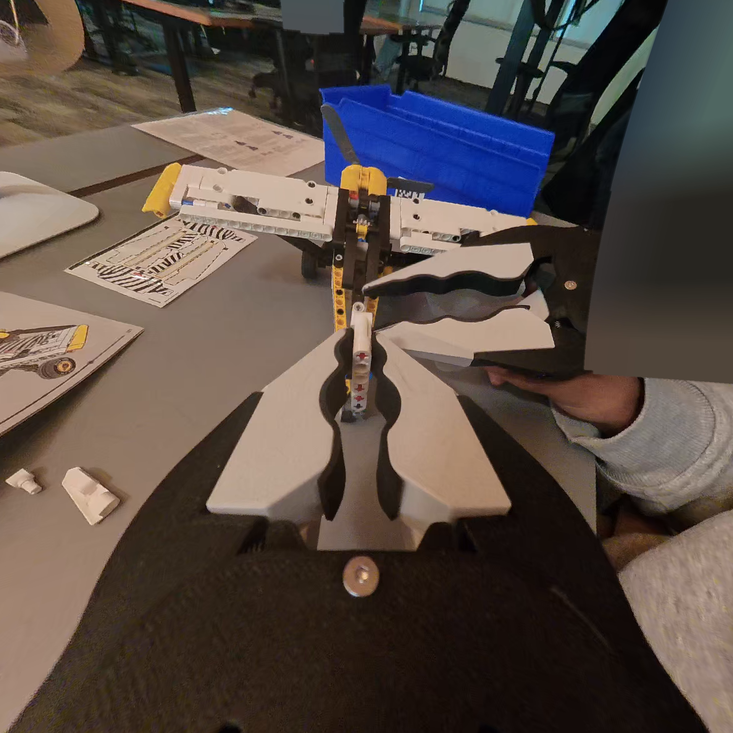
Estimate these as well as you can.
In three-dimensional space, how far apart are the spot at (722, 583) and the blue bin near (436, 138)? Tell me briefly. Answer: The distance is about 428 mm.
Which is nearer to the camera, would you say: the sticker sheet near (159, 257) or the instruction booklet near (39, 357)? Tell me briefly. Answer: Looks like the instruction booklet.
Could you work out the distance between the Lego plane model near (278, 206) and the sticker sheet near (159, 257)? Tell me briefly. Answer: Around 167 mm.
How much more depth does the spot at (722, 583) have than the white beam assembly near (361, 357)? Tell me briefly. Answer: Around 28 mm, I think.
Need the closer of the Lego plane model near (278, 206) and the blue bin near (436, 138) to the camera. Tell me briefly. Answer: The closer one is the Lego plane model.
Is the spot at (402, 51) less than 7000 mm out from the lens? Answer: yep
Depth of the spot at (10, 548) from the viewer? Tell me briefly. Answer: Roughly 151 mm from the viewpoint.
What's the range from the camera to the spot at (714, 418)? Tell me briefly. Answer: Looks like 197 mm.
